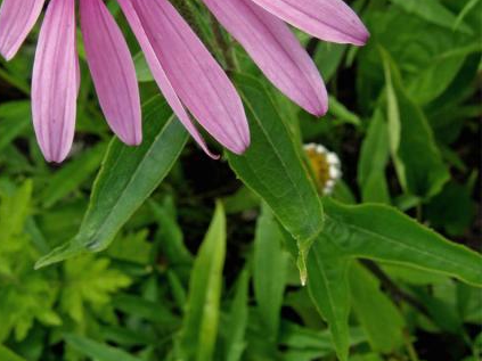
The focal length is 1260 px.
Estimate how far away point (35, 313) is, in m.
0.384
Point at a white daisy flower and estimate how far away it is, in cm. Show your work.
Location: (324, 166)
Edges: (313, 142), (333, 189)
Size in the image = √((333 − 313)² + (189 − 142)²) = 51 px
Physical size ≈ 1.7 cm
Distance from the camera = focal length × physical size / size in the image = 1260 × 1.7 / 51 = 42.0 cm
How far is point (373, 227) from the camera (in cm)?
29.1
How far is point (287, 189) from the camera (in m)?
0.261
